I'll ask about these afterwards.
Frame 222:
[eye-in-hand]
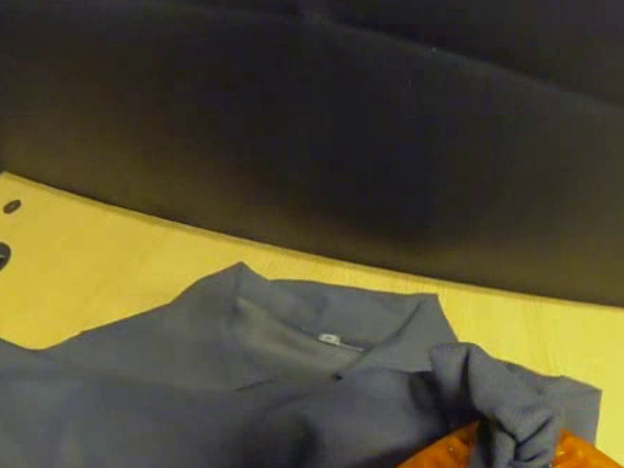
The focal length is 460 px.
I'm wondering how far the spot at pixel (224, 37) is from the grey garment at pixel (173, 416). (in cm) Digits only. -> 24.5
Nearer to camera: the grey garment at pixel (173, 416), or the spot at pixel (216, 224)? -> grey garment at pixel (173, 416)
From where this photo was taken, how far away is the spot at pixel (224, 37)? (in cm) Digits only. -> 23.4
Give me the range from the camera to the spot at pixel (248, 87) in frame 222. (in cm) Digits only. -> 25.6
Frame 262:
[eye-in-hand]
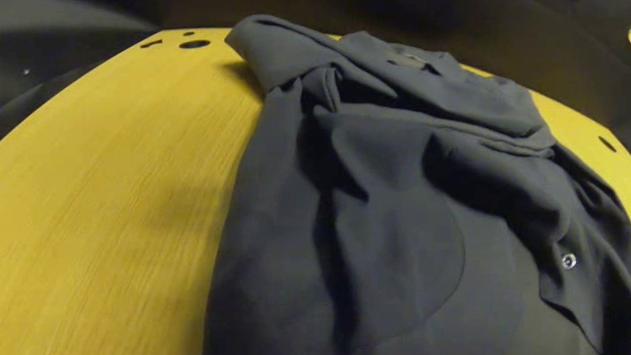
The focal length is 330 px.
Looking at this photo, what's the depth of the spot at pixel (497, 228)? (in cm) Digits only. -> 20.2
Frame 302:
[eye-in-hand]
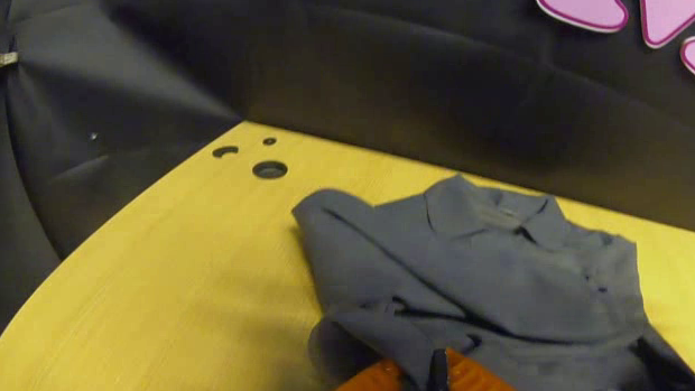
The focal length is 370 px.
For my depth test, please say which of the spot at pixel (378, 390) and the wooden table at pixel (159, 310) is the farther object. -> wooden table at pixel (159, 310)
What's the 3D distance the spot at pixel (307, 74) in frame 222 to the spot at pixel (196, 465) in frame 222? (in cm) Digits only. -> 25.2
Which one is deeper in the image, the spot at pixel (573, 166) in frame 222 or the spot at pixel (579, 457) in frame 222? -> spot at pixel (573, 166) in frame 222
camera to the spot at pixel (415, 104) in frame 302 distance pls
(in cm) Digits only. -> 48.9
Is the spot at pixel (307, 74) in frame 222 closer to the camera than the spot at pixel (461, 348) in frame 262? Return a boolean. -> False
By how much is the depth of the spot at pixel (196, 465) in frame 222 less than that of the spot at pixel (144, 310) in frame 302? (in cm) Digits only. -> 7.3
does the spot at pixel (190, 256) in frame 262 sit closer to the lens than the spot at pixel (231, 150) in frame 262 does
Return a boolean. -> True
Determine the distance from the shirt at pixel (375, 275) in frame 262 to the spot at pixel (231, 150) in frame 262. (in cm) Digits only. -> 15.2
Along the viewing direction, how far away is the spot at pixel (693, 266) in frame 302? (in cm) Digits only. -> 36.2
